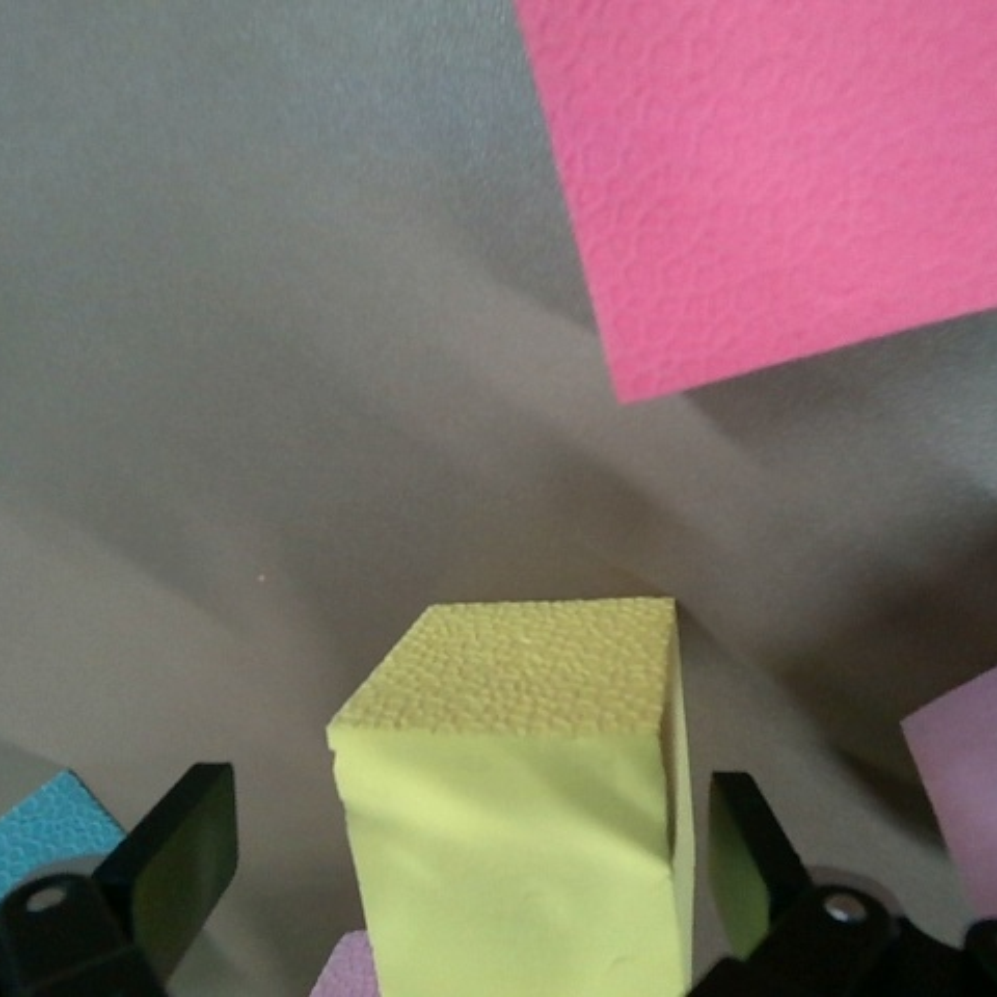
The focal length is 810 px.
> Compared to the pink block at <800, 177>, does the yellow block at <509, 769> lie to the left or the right in this wrist-camera image?
a. left
b. right
a
> The yellow block at <509, 769> is the goal: which vertical direction on screen gets the pink block at <800, 177> there?
a. down
b. up
a
